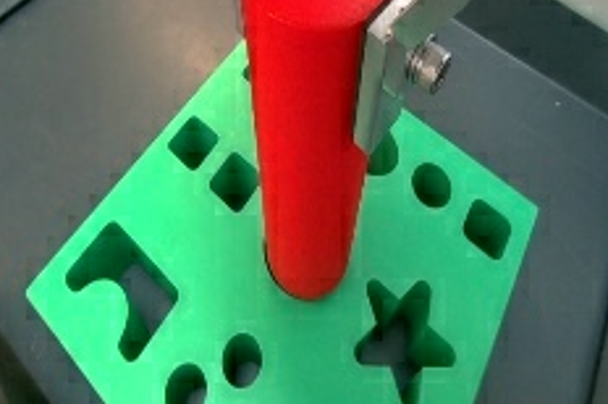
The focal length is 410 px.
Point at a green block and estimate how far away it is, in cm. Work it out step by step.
Location: (438, 247)
Edge pixels: (86, 217), (479, 377)
Size in the image = sqrt((479 - 86)^2 + (377 - 217)^2) = 424 px
Real size ≈ 24.3 cm
Distance = focal length * real size / size in the image = 410 * 24.3 / 424 = 23.5 cm
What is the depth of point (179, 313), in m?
0.234
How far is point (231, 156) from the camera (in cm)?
28.2
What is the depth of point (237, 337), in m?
0.231
